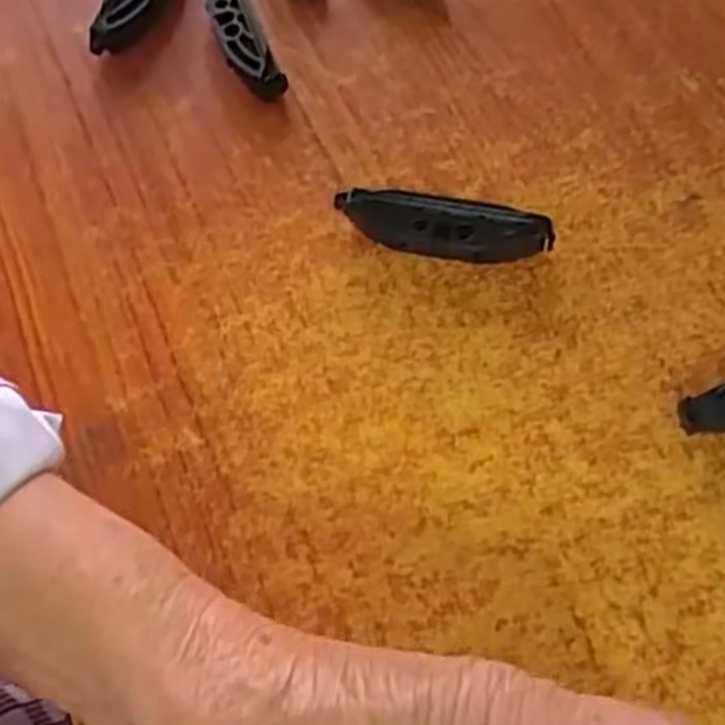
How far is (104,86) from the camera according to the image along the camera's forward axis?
1.279ft

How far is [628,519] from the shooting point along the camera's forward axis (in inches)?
12.10

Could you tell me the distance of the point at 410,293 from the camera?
0.344 m

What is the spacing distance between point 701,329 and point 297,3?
22.5 cm

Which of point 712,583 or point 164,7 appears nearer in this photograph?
point 712,583

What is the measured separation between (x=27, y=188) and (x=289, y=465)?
0.529 feet

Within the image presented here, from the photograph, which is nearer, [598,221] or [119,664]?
[119,664]

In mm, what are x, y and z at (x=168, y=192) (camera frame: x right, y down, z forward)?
(-78, -68, 369)

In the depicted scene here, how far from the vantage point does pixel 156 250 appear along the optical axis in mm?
359

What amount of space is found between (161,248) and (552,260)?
15.2 cm

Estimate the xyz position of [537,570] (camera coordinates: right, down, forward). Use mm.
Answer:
(58, 68, 303)

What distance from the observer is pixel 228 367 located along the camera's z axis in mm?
339

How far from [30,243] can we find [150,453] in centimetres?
10.2

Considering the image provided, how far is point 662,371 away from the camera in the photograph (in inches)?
12.78

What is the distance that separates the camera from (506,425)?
1.055 ft

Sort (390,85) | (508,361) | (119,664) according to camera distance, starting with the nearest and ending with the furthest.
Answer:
1. (119,664)
2. (508,361)
3. (390,85)

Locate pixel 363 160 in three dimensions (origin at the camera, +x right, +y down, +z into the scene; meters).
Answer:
(0.000, -0.082, 0.368)

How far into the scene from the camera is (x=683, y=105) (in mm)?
368

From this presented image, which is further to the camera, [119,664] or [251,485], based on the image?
[251,485]

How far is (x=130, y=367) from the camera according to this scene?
340 millimetres

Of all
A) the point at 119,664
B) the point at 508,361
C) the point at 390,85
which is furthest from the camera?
the point at 390,85

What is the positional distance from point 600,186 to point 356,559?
0.568 ft

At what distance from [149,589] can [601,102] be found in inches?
10.29
